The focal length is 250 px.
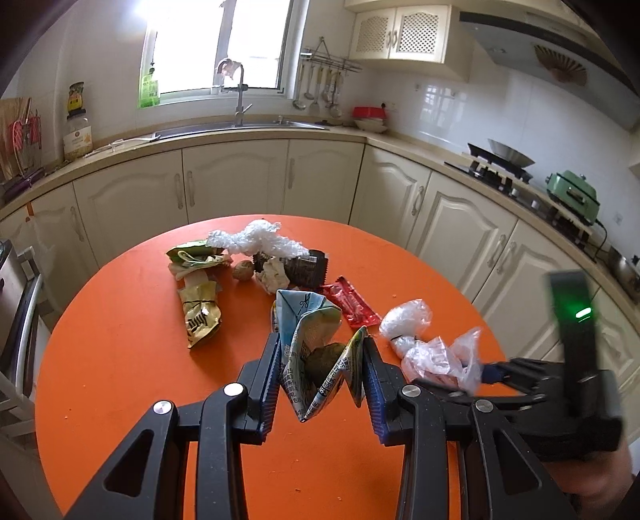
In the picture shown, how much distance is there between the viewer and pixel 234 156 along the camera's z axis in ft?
2.904

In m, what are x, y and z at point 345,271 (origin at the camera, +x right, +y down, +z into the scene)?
(0.036, -0.016, 0.393)

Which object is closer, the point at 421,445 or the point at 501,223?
the point at 421,445

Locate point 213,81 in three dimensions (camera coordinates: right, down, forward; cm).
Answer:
(-63.6, -116.5, 105.8)

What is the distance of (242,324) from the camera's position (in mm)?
290

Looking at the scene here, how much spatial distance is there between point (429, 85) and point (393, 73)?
0.332 meters

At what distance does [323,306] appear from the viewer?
129 millimetres

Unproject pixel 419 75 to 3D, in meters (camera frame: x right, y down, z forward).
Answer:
(0.669, -1.419, 1.252)

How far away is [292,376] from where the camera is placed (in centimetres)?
10.1

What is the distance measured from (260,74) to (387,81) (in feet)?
3.079

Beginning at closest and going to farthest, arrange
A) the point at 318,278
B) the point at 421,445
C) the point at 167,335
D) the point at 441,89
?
the point at 421,445 < the point at 167,335 < the point at 318,278 < the point at 441,89

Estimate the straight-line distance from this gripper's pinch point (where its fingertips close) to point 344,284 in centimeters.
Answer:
24.1

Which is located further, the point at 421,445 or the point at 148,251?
the point at 148,251

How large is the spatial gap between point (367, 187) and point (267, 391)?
1408 millimetres

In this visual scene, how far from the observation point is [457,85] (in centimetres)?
108.3

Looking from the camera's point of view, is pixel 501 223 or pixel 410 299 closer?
pixel 410 299

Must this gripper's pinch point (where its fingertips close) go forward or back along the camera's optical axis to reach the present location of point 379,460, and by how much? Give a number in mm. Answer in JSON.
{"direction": "forward", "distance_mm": 59}

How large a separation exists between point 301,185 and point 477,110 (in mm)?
1178

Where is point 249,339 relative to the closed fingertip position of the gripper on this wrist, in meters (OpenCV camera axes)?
(-0.081, 0.030, 0.146)

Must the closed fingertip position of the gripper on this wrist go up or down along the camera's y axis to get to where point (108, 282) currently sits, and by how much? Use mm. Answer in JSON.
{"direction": "up", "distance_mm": 34}

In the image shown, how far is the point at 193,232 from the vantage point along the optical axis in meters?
0.426

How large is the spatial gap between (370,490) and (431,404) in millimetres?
170

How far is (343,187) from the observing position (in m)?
1.337

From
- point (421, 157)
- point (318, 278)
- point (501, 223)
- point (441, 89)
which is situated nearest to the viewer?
point (318, 278)

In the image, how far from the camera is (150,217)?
2.653 ft

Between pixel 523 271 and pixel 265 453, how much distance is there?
1081mm

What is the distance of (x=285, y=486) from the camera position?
164 millimetres
